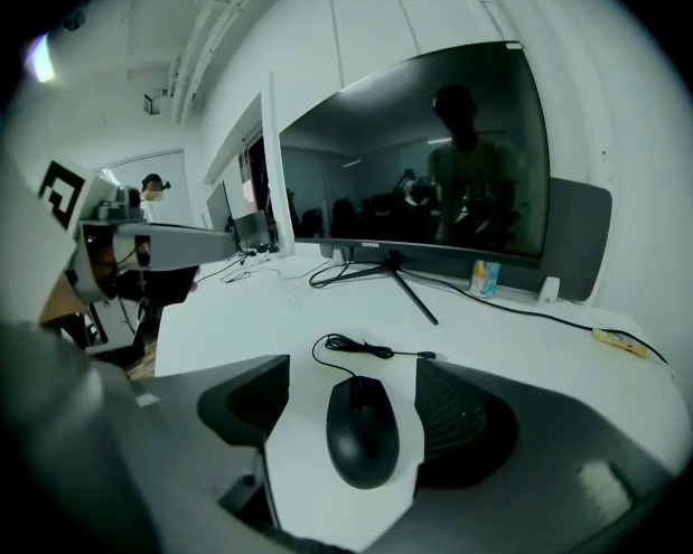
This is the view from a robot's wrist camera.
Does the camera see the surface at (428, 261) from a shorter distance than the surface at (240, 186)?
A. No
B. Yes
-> B
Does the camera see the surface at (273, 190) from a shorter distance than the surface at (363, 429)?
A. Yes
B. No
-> B
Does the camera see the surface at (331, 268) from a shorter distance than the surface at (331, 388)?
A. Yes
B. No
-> B
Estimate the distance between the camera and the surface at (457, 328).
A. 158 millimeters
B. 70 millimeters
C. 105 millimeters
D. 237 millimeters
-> D
